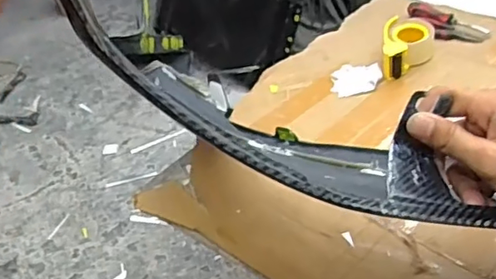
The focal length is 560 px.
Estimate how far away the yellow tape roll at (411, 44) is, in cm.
110.4
